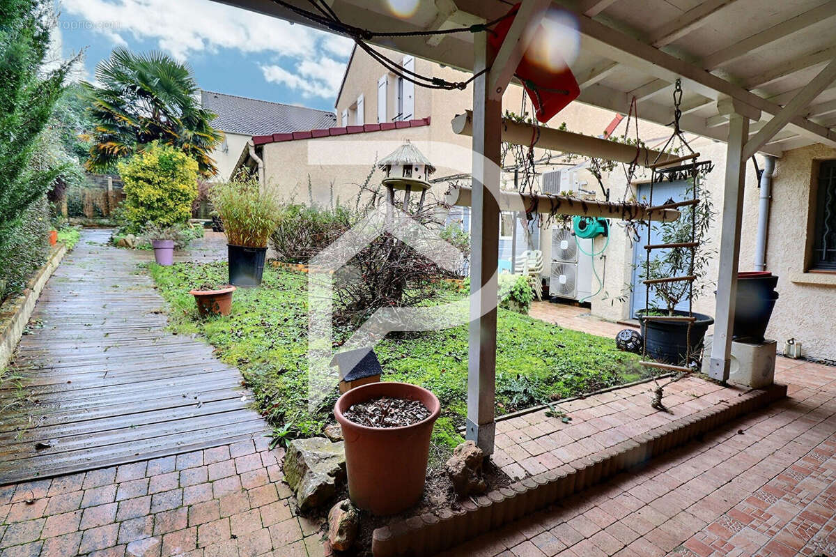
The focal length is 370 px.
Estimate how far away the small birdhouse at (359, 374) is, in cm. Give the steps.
Endpoints: (331, 365), (374, 352)
Physical size ≈ 27.0 cm
Apparent size = sqrt((374 - 331)^2 + (365 - 352)^2) = 45 px
Depth = focal length * physical size / apparent size = 370 * 27.0 / 45 = 222.0 cm
